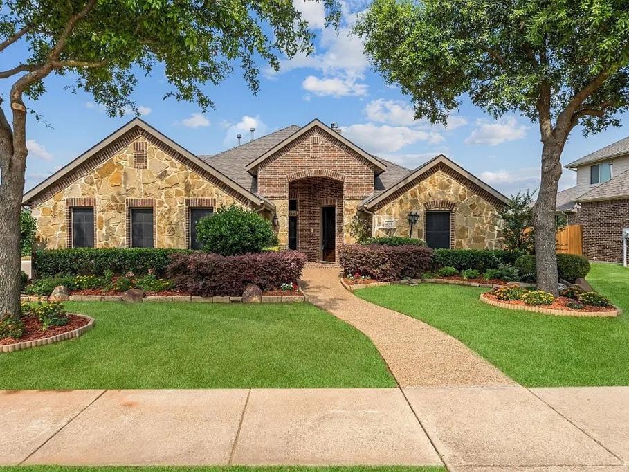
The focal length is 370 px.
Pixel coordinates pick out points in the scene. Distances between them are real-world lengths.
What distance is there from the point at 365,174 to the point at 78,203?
37.7 feet

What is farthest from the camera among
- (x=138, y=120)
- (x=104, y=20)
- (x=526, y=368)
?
(x=138, y=120)

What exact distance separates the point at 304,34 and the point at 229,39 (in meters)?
1.97

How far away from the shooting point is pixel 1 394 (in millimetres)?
4391

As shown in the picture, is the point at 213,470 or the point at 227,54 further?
the point at 227,54

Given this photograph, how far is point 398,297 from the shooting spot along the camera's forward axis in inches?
406

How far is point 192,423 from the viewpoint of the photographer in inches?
147

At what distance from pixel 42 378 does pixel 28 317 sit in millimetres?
3018

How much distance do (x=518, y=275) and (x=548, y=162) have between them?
3.85 meters

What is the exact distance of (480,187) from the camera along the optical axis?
50.2 ft

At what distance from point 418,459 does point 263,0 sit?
26.1 feet

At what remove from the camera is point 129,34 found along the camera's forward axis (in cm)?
682

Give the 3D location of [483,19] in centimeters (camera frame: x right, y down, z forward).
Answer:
(422, -543, 959)

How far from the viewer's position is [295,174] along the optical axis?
54.3 feet

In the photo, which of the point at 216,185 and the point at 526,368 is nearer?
the point at 526,368

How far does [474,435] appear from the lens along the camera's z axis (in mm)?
3621

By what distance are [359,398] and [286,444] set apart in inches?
48.8

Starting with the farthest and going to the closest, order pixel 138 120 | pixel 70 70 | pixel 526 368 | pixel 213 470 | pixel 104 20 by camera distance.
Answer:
1. pixel 138 120
2. pixel 70 70
3. pixel 104 20
4. pixel 526 368
5. pixel 213 470

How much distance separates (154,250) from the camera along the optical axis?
11851 millimetres

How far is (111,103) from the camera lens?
9889 mm

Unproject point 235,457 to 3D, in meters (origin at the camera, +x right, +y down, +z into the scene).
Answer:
(-0.68, 1.90, 3.18)

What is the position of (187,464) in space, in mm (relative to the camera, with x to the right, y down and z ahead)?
(-1056, 1896, 3069)

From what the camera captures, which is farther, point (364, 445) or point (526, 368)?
point (526, 368)
